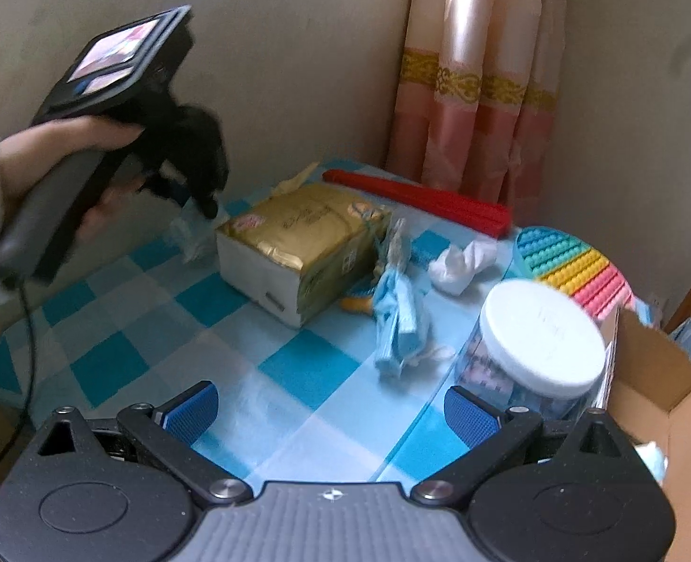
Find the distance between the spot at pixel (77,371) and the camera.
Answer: 21.0 cm
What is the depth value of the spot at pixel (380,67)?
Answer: 56.3 cm
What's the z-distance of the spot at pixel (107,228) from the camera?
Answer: 30.5 cm
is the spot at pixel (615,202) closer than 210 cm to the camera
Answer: Yep
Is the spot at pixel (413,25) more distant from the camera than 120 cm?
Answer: Nope
